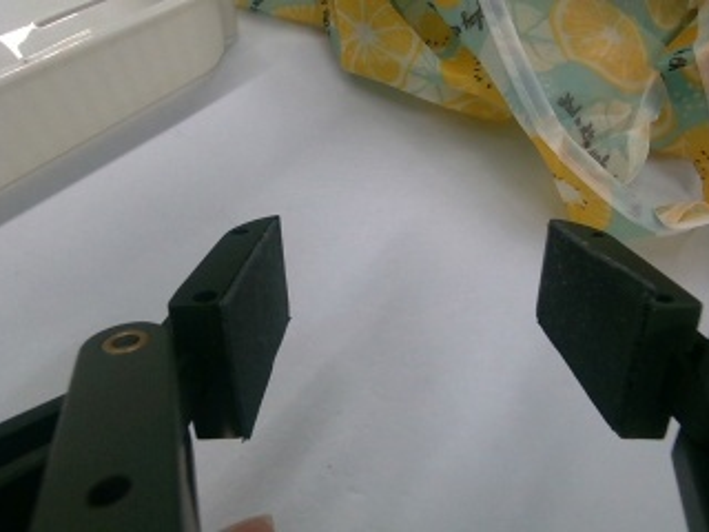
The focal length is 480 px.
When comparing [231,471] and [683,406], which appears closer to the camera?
[683,406]

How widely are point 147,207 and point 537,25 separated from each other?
16.6 cm

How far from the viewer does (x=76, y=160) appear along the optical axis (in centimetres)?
18.5

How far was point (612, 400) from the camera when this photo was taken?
0.272ft

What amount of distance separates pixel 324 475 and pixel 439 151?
133 mm

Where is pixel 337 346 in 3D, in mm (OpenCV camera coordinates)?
(-5, 26, 157)

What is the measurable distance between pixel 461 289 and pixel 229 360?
0.369 ft

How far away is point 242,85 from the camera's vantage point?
0.211 metres

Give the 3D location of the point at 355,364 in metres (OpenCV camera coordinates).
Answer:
(0.000, 0.031, 0.154)

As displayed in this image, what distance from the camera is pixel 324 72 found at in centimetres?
21.9

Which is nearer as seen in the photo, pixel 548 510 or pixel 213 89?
pixel 548 510

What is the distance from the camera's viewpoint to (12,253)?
0.165 m

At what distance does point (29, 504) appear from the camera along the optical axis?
0.061m

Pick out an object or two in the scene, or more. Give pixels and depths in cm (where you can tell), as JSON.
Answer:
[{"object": "crumpled lemon-print cloth", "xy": [530, 56]}, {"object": "shallow white tray", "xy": [45, 100], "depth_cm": 16.2}]

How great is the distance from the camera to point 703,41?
172 millimetres

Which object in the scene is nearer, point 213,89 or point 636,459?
point 636,459

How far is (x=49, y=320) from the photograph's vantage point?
0.509 ft
